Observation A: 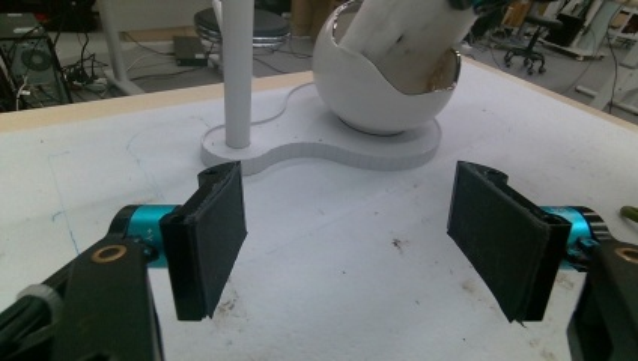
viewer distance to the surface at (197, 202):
81mm
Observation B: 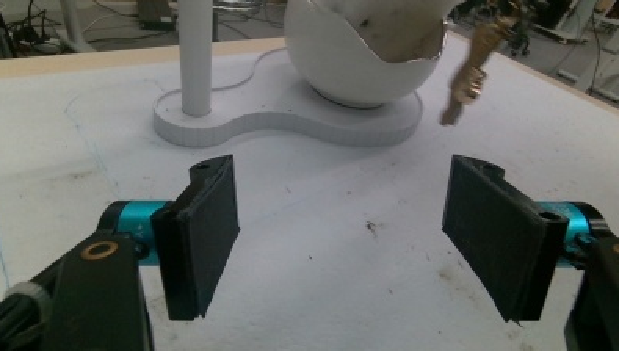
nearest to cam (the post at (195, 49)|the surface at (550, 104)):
the post at (195, 49)
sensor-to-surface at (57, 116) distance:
232mm
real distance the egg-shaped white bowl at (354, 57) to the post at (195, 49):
109mm
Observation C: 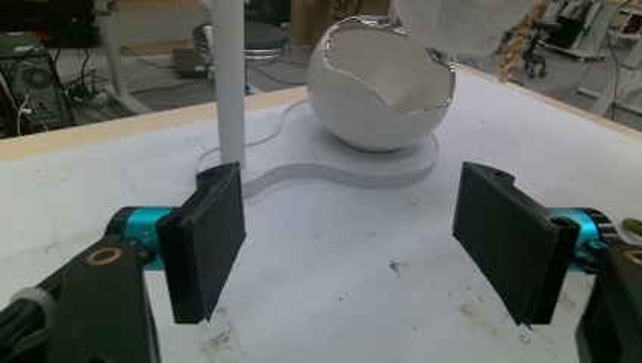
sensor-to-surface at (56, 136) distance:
304mm
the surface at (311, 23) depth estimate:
2578mm
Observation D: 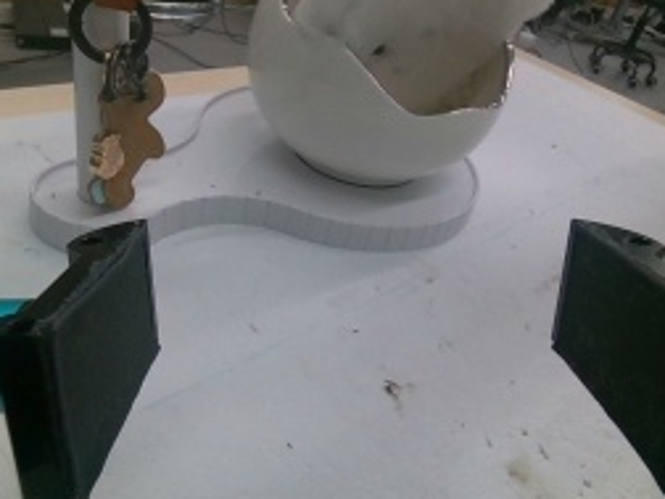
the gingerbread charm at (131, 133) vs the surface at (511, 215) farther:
the surface at (511, 215)
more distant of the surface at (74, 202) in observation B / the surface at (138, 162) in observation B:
the surface at (138, 162) in observation B
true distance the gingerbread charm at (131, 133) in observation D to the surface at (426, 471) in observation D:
169mm
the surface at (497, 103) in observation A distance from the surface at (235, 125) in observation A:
404mm
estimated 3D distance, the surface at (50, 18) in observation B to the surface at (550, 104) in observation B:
2018mm
